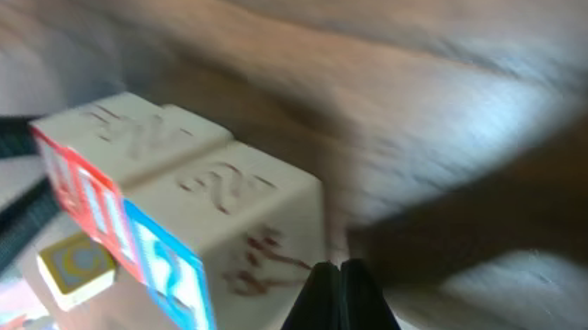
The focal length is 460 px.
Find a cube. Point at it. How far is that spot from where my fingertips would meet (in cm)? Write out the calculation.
Where the fingertips would meet: at (332, 295), depth: about 9.5 cm
Cube: at (227, 214), depth: about 8.5 cm
Forward = object depth - fingertip depth = 8.5 - 9.5 = -1.0 cm
Right of the fingertips: about -2.0 cm
Down from the fingertips: about -1.9 cm
Distance = sqrt(forward^2 + right^2 + down^2) = sqrt((-1.0)^2 + (-2.0)^2 + (-1.9)^2) = 2.9 cm
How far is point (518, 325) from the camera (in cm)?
7.2
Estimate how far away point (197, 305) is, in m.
0.085
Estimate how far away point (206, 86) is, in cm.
11.2
